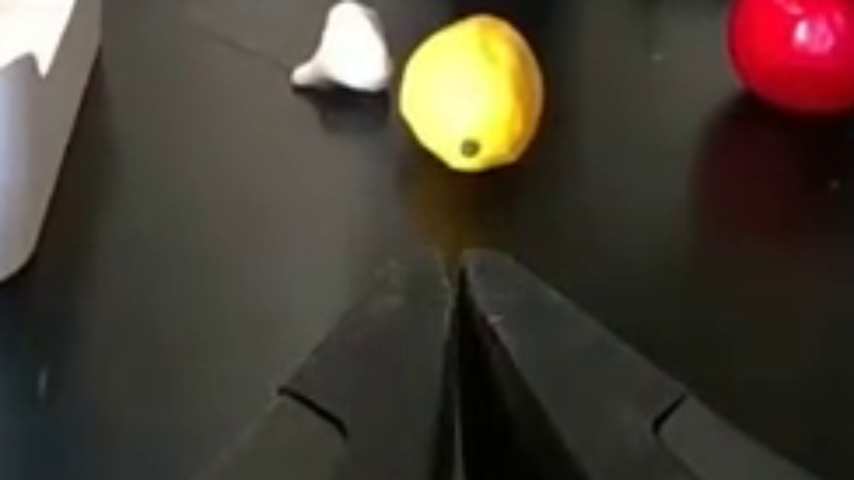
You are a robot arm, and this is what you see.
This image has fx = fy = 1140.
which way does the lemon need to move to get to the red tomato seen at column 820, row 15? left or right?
right
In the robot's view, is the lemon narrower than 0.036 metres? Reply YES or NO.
NO
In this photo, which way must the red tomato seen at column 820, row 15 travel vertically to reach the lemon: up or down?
down
